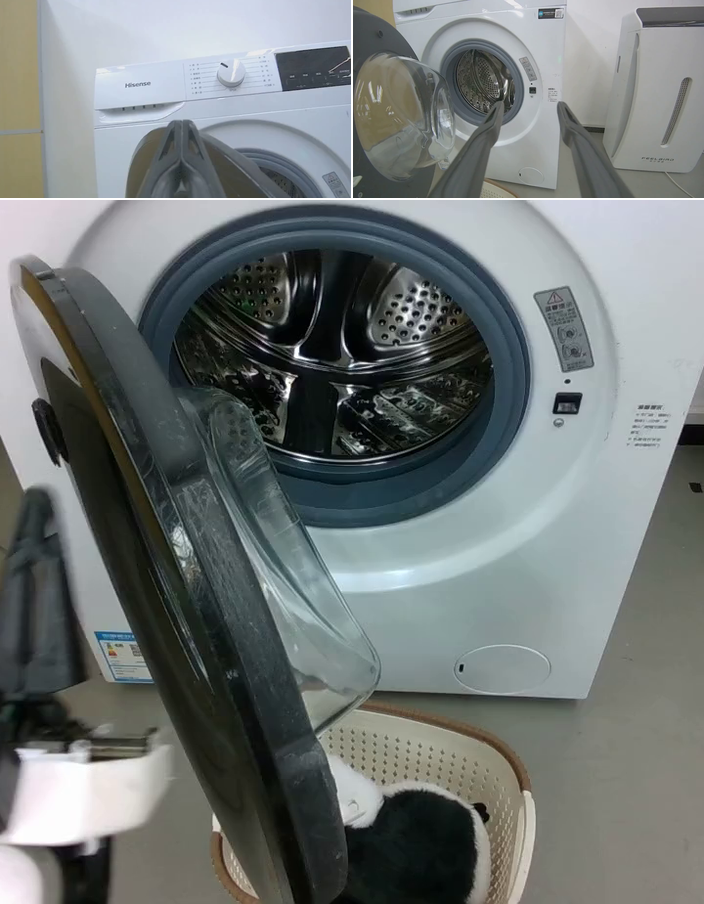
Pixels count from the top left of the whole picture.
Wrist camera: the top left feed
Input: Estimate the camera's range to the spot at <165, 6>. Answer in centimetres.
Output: It's about 102.8 cm away.
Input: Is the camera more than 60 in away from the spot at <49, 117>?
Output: No.
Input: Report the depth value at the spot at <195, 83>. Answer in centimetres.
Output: The spot at <195, 83> sits about 45.4 cm away.
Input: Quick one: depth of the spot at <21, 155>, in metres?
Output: That's 0.901 m.
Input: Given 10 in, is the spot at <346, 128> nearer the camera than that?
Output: No.
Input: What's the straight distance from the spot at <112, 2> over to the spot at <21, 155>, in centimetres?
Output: ~78.7 cm
